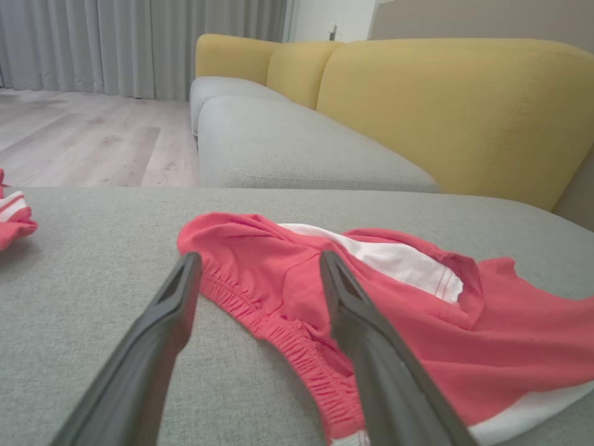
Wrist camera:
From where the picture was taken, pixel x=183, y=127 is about 227.5 cm away.
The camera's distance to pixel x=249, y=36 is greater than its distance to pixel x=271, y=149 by 259.8 cm.
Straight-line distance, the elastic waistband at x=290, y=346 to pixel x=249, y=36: 382.1 cm.
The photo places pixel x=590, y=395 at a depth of 22.9 cm.
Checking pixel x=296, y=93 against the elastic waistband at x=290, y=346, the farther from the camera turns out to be pixel x=296, y=93.
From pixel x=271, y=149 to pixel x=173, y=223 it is 45.3 cm.
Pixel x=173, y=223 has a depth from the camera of 31.2 cm.
